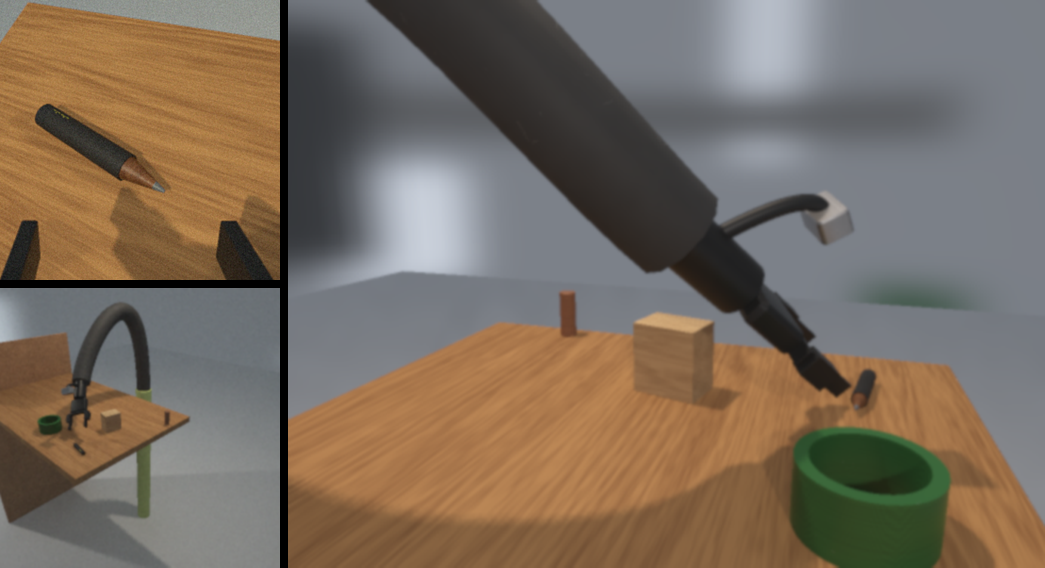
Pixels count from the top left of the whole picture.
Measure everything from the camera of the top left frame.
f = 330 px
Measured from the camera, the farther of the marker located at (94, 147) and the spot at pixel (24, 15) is the spot at pixel (24, 15).
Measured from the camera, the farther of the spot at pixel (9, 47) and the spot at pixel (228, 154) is the spot at pixel (9, 47).
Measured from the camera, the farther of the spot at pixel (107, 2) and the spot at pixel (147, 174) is the spot at pixel (107, 2).
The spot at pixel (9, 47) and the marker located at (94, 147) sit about 6 inches from each other.
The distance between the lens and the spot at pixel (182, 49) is 9 inches.
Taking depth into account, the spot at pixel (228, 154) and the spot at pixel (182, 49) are 3 inches apart.
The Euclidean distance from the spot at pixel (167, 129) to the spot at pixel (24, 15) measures 7 inches.
